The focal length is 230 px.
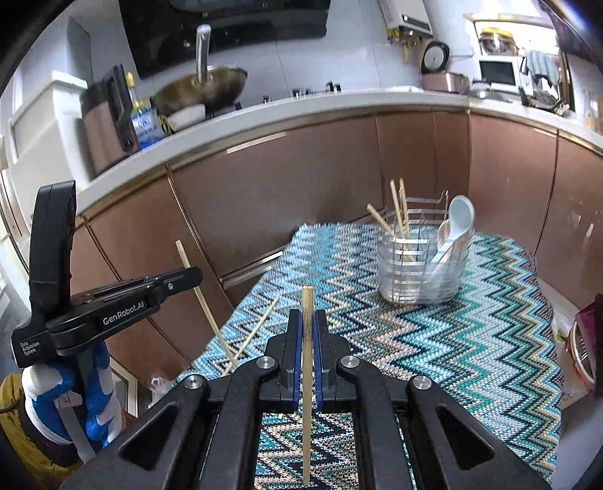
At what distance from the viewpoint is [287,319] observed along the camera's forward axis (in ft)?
1.288

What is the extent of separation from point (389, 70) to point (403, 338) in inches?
58.59

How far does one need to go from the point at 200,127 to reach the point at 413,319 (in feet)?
1.798

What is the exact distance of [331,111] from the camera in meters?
0.509

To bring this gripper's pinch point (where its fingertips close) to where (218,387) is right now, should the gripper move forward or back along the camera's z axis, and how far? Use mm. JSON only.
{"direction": "back", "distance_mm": 62}

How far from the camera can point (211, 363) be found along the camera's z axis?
13.18 inches

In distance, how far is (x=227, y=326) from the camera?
398 mm

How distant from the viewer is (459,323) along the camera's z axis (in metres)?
0.294

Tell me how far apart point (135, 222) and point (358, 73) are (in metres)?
1.285

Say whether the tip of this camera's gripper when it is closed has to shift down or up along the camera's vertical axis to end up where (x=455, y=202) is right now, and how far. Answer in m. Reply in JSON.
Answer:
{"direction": "up", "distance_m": 0.110}

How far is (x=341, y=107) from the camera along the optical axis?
0.507m

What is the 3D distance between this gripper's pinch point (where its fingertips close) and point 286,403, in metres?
0.067

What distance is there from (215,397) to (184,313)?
64.1cm

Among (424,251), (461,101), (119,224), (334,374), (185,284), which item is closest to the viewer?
(334,374)

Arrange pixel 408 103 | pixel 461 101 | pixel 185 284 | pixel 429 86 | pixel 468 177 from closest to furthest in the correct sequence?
pixel 185 284 → pixel 408 103 → pixel 461 101 → pixel 468 177 → pixel 429 86

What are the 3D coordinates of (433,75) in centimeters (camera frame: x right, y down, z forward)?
(77.4, -110.5, 92.9)

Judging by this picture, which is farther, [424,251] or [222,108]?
[222,108]

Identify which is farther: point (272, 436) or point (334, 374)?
point (272, 436)

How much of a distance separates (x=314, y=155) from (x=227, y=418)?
59.0 centimetres

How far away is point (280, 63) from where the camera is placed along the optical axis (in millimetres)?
816

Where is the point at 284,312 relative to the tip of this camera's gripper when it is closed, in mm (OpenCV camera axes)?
(-41, 62, 276)

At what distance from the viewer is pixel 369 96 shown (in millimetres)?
519

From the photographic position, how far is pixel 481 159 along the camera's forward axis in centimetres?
77.0

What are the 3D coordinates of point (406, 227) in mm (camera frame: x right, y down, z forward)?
(152, -44, 329)

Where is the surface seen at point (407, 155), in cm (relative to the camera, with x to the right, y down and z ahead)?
(34.0, -34.0, 67.8)

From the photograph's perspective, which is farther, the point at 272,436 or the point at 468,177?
the point at 468,177

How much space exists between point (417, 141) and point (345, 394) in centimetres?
83.3
